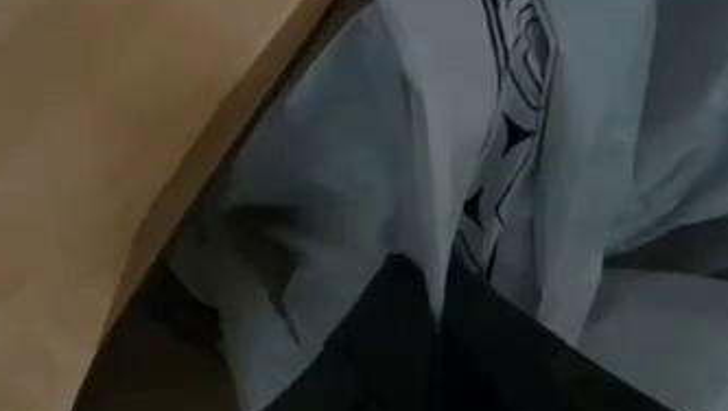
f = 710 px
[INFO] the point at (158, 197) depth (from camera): 35 cm
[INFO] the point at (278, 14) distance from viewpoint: 38 cm
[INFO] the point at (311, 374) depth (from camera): 7 cm
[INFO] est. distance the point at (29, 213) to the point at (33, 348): 6 cm
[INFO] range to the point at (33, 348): 33 cm
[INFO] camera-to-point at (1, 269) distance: 32 cm
